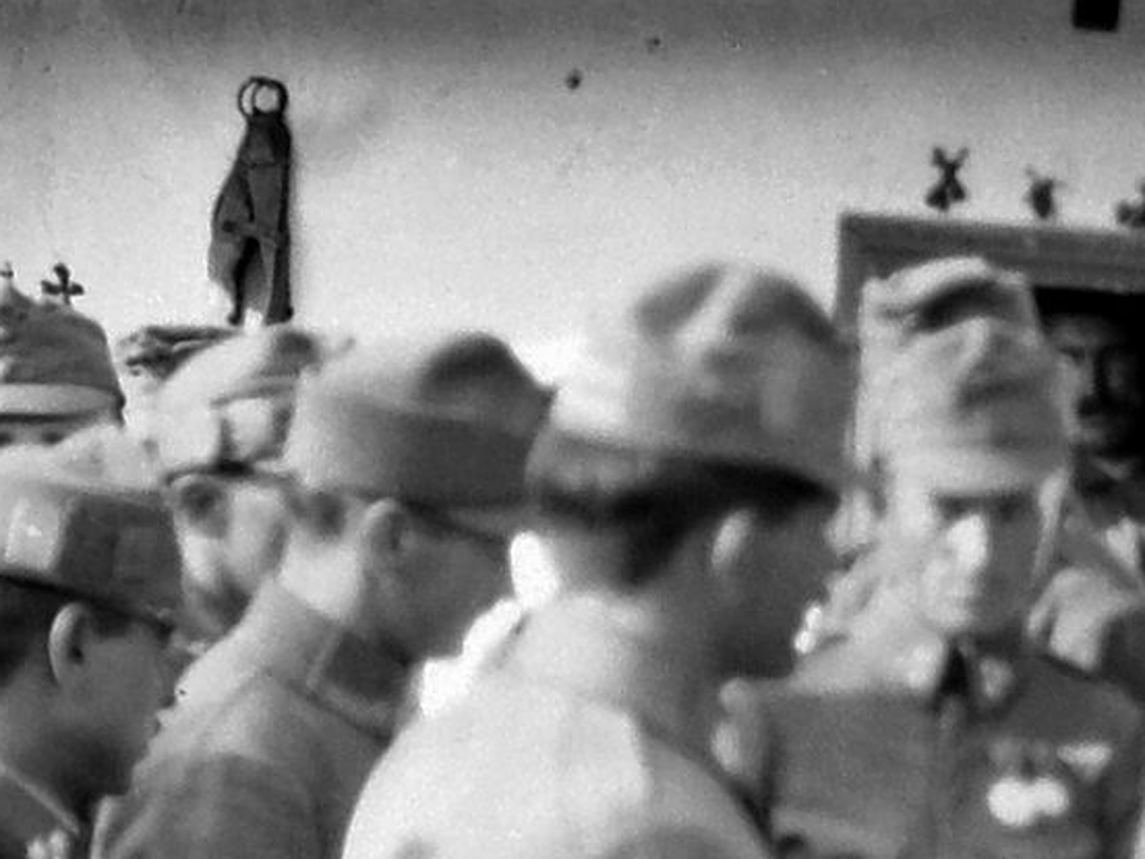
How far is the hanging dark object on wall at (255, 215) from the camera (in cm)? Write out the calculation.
Edges: (252, 76), (252, 318)
Physical size ≈ 35.8 cm
Size in pixels = 318 − 76 = 242 px
Focal length ≈ 4580 px
Distance = focal length × physical size ÷ size in pixels = 4580 × 35.8 ÷ 242 = 677.5 cm
